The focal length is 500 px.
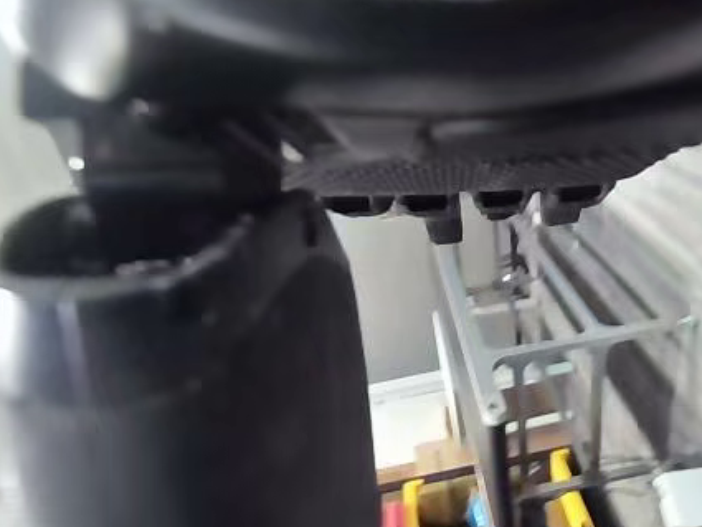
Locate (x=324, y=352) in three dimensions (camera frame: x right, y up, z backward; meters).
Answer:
(-0.003, -0.012, -0.065)

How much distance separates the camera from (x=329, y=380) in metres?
0.07

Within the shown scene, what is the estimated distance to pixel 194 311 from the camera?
0.05 m

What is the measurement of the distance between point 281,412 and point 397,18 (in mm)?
43

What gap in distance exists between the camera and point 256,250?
0.194 feet

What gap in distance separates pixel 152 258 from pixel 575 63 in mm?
50

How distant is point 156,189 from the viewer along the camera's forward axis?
6.1cm

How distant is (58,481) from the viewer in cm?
4.8

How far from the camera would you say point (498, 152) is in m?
0.07

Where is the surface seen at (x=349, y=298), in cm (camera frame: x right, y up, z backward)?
(0.0, -0.5, -7.5)

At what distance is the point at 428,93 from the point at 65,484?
5.2cm

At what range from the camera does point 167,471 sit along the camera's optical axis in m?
0.05

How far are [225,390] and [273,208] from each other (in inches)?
0.92

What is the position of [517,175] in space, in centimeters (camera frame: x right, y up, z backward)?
(2.6, 1.4, -7.6)

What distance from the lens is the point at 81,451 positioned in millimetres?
48

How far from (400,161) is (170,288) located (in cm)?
3.5

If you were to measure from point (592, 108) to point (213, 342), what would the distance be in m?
0.05

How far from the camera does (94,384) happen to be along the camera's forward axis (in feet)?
0.16
